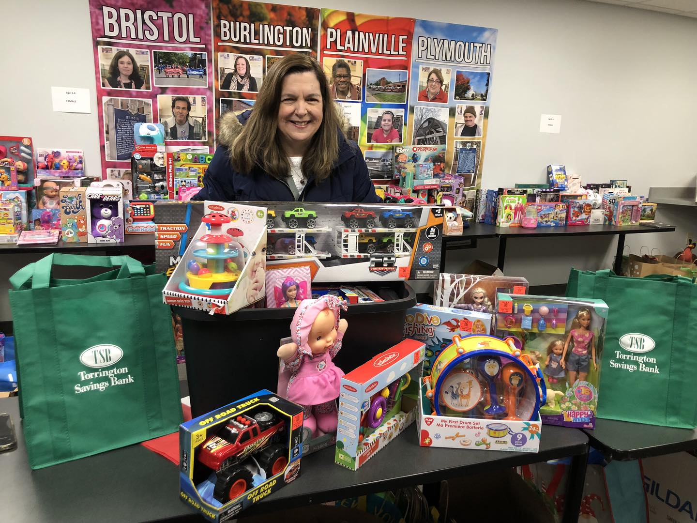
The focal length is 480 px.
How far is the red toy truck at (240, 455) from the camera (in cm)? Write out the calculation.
Edges: (202, 481), (285, 432)
Physical span ≈ 16.2 cm
Span in the image = sqrt((285 - 202)^2 + (481 - 432)^2) = 96 px
Depth = focal length * physical span / span in the image = 480 * 16.2 / 96 = 81.0 cm
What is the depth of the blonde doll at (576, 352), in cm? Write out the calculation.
Edges: (581, 308), (585, 381)
Physical span ≈ 16.0 cm
Span in the image = sqrt((585 - 581)^2 + (381 - 308)^2) = 73 px
Depth = focal length * physical span / span in the image = 480 * 16.0 / 73 = 105.2 cm
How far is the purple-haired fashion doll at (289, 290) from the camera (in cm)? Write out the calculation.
Edges: (290, 277), (290, 307)
Physical span ≈ 6.7 cm
Span in the image = 307 - 277 = 30 px
Depth = focal length * physical span / span in the image = 480 * 6.7 / 30 = 107.2 cm
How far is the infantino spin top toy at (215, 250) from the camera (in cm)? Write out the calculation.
Edges: (228, 216), (193, 294)
Physical span ≈ 16.6 cm
Span in the image = sqrt((228 - 193)^2 + (294 - 216)^2) = 85 px
Depth = focal length * physical span / span in the image = 480 * 16.6 / 85 = 93.7 cm
